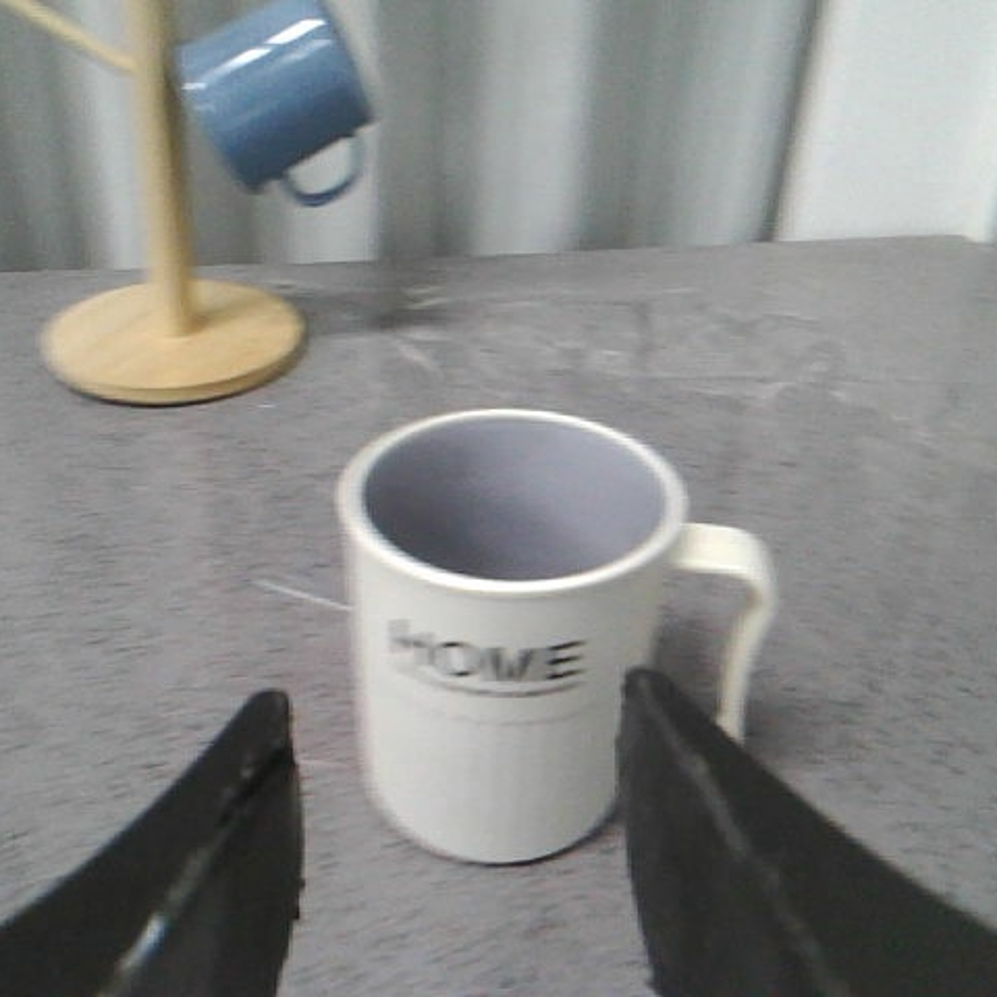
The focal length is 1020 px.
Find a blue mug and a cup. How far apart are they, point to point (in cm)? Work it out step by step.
Blue mug: at (268, 84), depth ≈ 44.0 cm
Cup: at (518, 539), depth ≈ 29.8 cm
Difference in the image plane ≈ 20.9 cm
Depth difference = 44.0 - 29.8 = 14.2 cm
Total distance = sqrt(difference in the image plane^2 + depth difference^2) = sqrt(20.9^2 + 14.2^2) = 25.3 cm
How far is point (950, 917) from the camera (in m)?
0.068
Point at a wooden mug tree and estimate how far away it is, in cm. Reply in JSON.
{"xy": [167, 341], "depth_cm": 52.1}
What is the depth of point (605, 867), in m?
0.275
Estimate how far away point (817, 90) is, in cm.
64.6
